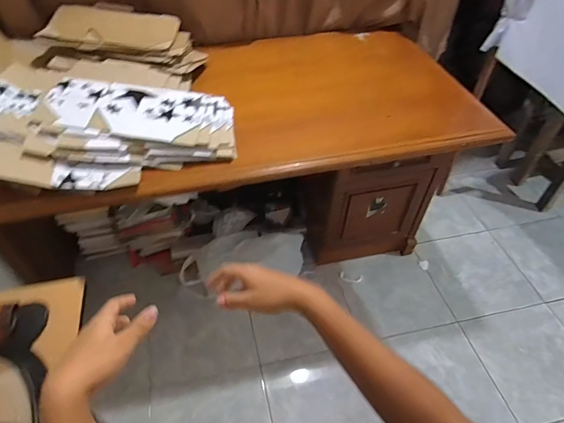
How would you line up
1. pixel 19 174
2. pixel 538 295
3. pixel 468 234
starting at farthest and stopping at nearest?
pixel 468 234
pixel 538 295
pixel 19 174

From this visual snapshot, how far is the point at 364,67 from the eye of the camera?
4.305 ft

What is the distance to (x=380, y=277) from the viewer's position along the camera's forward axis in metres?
1.587

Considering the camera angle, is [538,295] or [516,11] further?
[538,295]

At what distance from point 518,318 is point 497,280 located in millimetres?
161

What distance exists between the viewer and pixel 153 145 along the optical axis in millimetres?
961

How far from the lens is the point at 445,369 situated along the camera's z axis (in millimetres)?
1350

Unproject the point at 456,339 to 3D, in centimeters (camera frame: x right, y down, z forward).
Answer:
(64.2, 47.7, 142.6)

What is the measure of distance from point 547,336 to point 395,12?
1.300 metres

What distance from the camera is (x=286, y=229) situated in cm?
173.3

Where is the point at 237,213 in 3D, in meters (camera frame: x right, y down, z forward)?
(-0.196, 0.009, 1.629)

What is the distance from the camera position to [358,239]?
5.094 ft

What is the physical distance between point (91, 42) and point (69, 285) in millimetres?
800

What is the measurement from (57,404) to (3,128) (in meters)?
0.866

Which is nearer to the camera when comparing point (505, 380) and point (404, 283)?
point (505, 380)

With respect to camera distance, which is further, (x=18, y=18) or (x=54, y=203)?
(x=18, y=18)

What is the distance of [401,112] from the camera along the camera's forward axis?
4.056ft

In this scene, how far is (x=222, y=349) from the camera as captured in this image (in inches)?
55.11

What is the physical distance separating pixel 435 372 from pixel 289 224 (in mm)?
808

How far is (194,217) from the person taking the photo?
5.240 feet

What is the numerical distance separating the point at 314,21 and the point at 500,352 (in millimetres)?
1404

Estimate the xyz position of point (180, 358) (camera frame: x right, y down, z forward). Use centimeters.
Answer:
(-39.3, 56.8, 142.8)

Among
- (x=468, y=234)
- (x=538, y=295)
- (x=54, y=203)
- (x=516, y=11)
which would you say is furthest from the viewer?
(x=468, y=234)
